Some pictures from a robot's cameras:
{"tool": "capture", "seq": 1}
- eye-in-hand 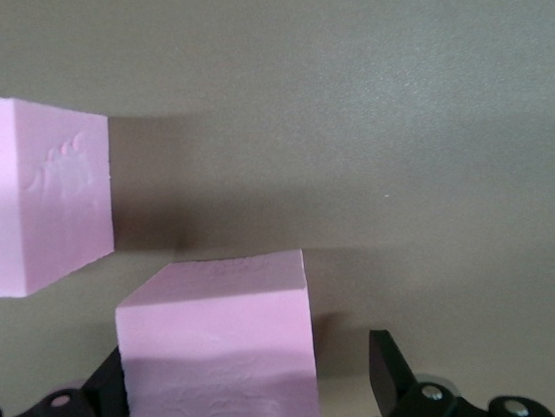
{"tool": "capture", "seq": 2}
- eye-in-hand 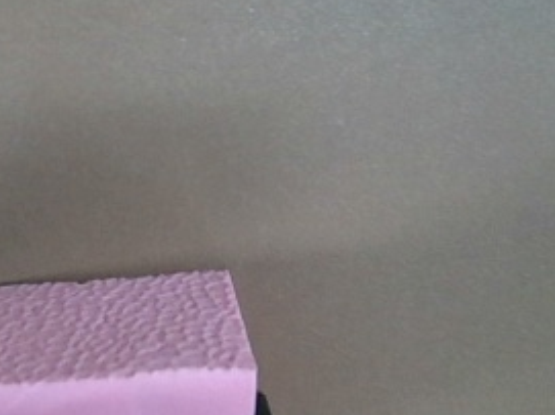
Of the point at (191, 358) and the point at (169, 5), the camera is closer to the point at (191, 358).
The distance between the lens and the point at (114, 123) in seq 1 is 17 cm.
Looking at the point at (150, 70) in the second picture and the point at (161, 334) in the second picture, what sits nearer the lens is the point at (161, 334) in the second picture.
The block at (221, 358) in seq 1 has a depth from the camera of 12 cm.
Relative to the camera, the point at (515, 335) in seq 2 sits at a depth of 20 cm.
